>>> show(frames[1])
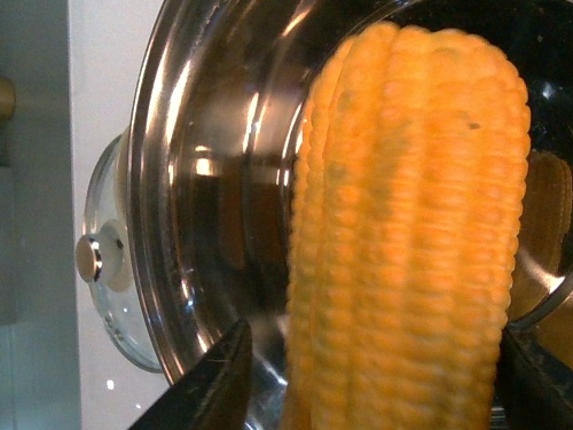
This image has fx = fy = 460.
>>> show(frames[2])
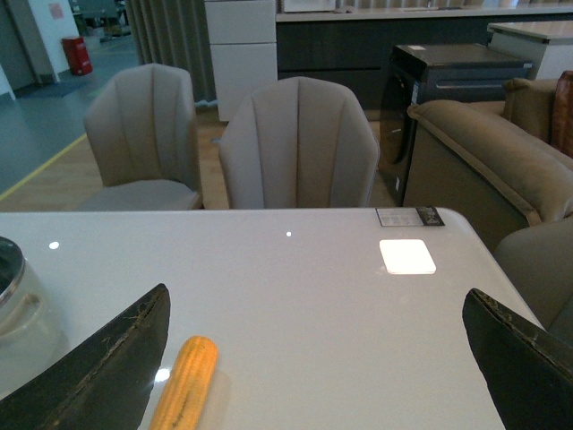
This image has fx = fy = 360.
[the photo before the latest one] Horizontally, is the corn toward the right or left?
Right.
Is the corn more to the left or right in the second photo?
Left.
